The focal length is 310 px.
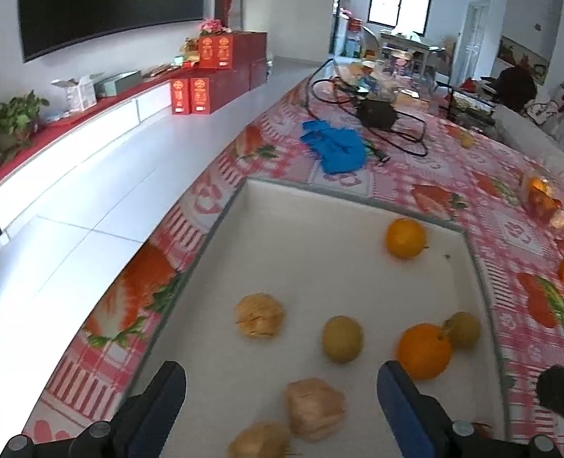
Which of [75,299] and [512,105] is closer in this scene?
[75,299]

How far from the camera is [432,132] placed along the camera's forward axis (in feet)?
1.911

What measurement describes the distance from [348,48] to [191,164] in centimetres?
478.1

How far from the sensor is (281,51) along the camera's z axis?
422.7 centimetres

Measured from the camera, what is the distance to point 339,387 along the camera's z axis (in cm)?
16.3

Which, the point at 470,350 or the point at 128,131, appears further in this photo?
the point at 128,131

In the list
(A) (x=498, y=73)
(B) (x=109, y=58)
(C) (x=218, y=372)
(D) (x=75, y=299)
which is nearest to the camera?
(C) (x=218, y=372)

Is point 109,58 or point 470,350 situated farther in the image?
point 109,58

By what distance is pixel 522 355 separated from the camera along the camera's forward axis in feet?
0.615

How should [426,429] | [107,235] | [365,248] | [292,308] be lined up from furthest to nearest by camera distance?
[107,235], [365,248], [292,308], [426,429]

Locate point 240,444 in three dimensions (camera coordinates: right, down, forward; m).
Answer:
(-0.019, 0.097, 0.116)

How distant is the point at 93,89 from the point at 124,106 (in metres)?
0.231

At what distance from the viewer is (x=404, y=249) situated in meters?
0.247

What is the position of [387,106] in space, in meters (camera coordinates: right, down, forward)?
(0.190, -0.233, 0.523)

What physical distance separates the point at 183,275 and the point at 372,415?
0.141 m

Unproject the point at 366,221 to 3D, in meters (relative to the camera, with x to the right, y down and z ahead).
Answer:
(0.076, -0.008, 0.275)

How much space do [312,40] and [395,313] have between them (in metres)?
4.870

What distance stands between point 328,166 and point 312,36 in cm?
466.6

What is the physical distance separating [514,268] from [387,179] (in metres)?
0.189

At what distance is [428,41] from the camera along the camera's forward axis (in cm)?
469.2

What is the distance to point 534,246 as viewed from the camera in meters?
0.316

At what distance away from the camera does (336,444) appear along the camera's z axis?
0.136 metres

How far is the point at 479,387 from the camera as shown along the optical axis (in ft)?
0.518
